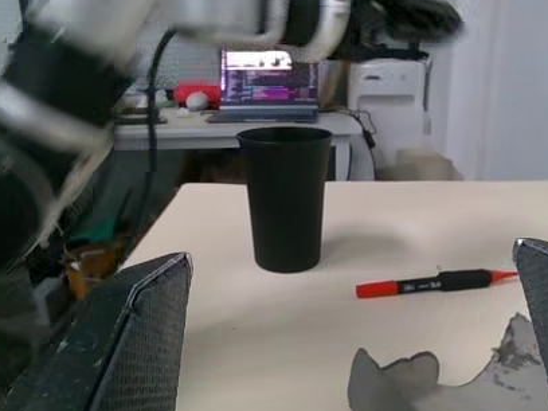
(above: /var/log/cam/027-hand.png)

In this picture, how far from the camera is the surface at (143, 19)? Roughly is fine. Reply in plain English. It's roughly 280 millimeters from the lens.
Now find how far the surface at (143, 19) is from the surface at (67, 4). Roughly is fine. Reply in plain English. My estimate is 36 millimeters.
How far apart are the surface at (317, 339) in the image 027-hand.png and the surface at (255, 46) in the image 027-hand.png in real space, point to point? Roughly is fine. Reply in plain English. My estimate is 191 millimeters.
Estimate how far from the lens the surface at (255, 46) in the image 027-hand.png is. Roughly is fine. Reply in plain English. About 322 millimeters.
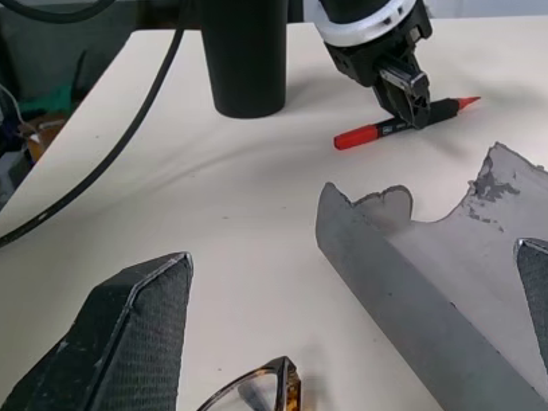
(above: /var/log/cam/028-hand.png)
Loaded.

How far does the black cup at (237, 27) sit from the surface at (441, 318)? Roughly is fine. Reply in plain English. 274 millimeters
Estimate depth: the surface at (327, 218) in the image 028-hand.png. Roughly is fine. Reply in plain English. About 245 millimeters from the camera.
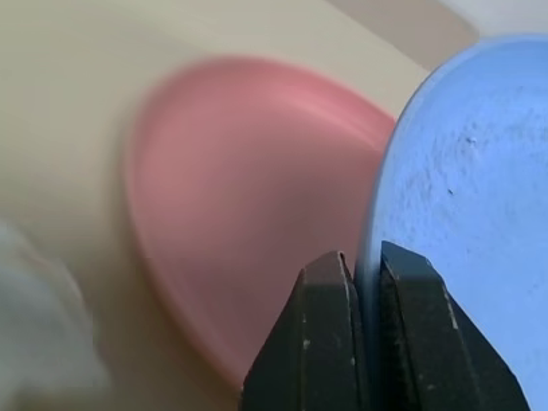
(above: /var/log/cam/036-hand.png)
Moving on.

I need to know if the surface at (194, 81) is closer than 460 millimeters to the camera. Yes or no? yes
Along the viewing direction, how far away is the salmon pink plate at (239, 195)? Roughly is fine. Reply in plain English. I'd estimate 229 millimeters.
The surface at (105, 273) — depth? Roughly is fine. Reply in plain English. Around 178 millimeters.
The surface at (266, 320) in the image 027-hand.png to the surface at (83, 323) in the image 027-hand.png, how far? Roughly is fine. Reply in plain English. About 316 millimeters.
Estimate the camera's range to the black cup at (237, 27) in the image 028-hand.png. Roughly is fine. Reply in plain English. 383 millimeters from the camera.
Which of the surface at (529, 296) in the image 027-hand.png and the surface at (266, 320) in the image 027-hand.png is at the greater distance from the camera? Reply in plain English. I'd go with the surface at (266, 320) in the image 027-hand.png.
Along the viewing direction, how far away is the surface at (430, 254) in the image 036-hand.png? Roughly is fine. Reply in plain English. I'd estimate 122 millimeters.
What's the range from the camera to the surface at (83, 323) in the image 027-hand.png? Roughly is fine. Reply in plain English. I'd say 70 millimeters.
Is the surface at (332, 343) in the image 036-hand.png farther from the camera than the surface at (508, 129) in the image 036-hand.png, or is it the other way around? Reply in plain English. The surface at (508, 129) in the image 036-hand.png is deeper.
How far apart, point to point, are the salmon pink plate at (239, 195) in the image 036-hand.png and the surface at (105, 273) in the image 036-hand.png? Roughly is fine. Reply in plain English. Roughly 71 millimeters.
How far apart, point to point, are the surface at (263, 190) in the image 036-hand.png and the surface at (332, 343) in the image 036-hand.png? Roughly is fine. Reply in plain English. That's roughly 175 millimeters.
